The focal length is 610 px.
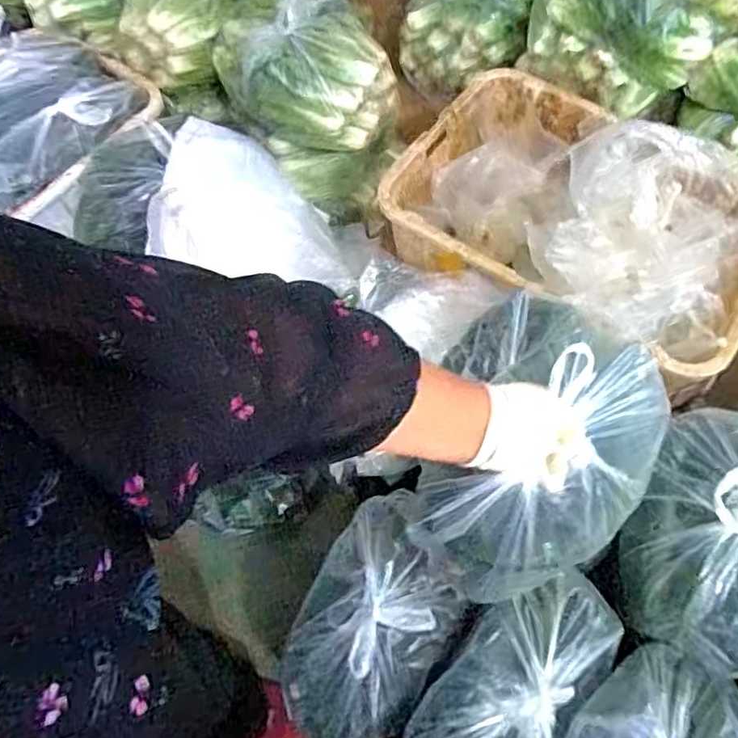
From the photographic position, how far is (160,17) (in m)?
1.182

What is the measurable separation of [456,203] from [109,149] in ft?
2.285

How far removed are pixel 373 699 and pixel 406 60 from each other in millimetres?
1552

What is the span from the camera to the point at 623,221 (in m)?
1.062

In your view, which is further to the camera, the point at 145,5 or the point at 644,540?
the point at 145,5

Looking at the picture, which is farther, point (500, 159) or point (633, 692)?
point (500, 159)

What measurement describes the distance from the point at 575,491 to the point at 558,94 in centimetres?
101.4

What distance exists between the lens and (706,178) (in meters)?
1.136

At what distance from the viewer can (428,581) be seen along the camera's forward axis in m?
0.861

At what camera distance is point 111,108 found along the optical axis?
120.1 cm

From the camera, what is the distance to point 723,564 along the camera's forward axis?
0.752m

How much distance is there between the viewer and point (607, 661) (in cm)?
81.9

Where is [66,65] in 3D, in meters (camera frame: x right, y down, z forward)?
(-0.607, -0.620, 1.179)

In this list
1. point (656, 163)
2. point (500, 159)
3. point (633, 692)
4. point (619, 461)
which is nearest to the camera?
point (619, 461)

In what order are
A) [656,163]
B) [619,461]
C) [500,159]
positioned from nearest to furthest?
[619,461] → [656,163] → [500,159]

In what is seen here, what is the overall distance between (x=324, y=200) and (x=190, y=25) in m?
0.461

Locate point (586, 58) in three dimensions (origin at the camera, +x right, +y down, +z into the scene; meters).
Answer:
(0.522, -0.747, 1.356)

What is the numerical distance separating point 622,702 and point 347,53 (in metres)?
1.172

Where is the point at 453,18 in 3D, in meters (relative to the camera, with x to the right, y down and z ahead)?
(0.233, -0.960, 1.538)

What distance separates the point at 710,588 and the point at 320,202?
3.476ft

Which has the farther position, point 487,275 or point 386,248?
point 386,248

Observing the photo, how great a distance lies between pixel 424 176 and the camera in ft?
4.113

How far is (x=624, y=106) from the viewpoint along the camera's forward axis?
140.9cm
